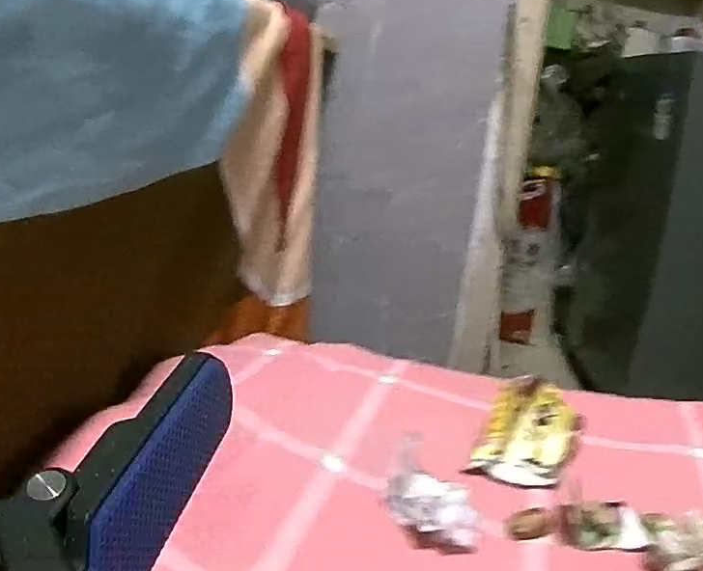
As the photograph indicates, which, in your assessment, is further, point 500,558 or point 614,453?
point 614,453

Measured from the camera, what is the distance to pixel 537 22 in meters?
0.646

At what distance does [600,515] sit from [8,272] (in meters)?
0.289

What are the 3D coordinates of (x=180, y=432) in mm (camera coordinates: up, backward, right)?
(-26, -98, -30)

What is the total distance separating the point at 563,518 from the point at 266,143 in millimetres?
361

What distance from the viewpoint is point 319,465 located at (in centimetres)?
29.2

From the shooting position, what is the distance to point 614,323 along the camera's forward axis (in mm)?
1248

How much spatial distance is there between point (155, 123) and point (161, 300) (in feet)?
0.449

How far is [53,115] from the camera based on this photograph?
21.0 centimetres

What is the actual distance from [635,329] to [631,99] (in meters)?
0.547

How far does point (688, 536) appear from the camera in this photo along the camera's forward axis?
228 millimetres

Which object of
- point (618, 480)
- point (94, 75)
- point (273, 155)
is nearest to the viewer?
point (94, 75)

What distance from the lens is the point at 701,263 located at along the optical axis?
3.365 ft

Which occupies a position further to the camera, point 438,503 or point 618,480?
point 618,480

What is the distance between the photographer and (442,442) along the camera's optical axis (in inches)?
13.08

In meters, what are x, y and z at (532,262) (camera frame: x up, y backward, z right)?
(0.059, -1.626, 0.510)

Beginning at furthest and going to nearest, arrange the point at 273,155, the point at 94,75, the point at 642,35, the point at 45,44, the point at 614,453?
the point at 642,35
the point at 273,155
the point at 614,453
the point at 94,75
the point at 45,44

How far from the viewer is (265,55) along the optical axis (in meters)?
0.428

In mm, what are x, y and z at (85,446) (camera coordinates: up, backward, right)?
(-84, -271, -136)

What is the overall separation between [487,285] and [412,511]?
1.725ft

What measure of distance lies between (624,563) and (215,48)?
0.369 m

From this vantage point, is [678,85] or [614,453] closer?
[614,453]

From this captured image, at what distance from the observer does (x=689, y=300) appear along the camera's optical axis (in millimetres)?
1053
